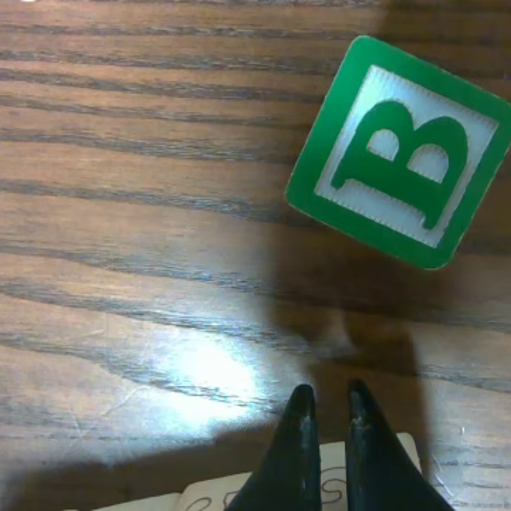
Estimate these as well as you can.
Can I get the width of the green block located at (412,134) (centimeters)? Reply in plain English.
For the green block located at (412,134), the width is 3.0 cm.
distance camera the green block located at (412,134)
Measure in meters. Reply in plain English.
From where the picture was taken, the green block located at (412,134) is about 0.074 m away.
